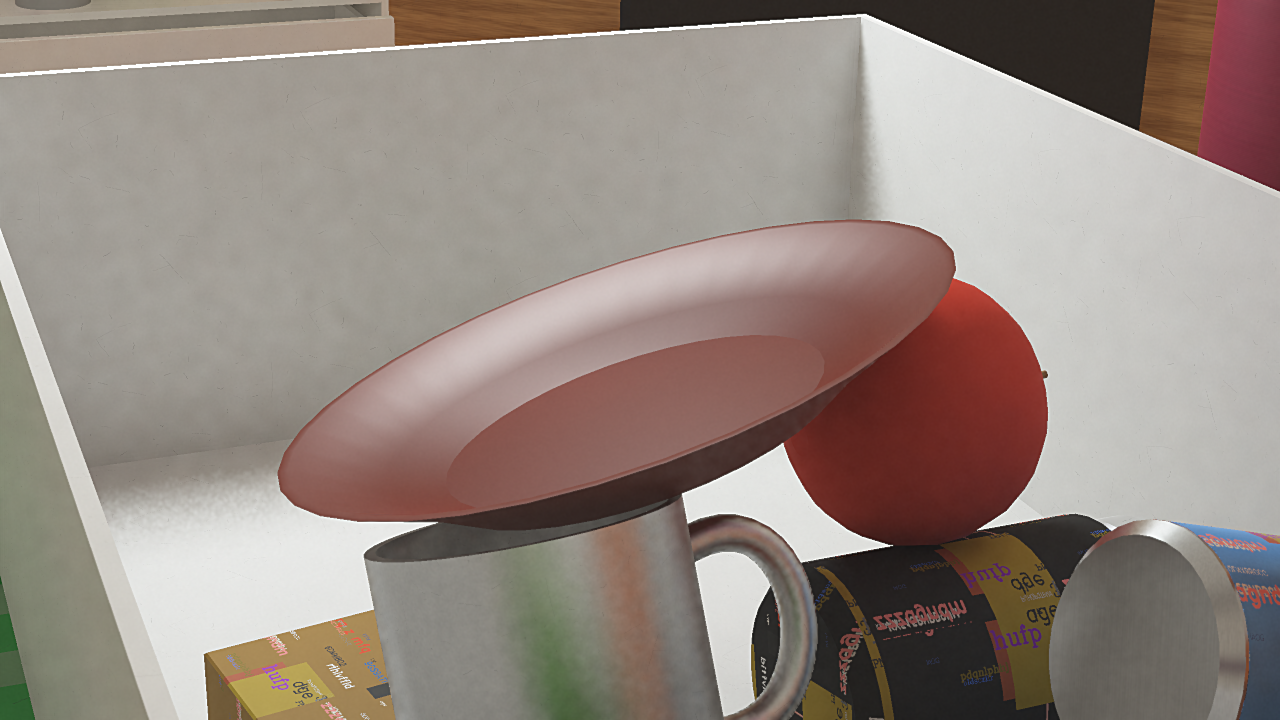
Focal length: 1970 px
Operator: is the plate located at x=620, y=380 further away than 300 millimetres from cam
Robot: Yes
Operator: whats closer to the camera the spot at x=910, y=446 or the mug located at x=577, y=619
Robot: The mug located at x=577, y=619
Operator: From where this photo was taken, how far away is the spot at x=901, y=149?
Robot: 867 millimetres
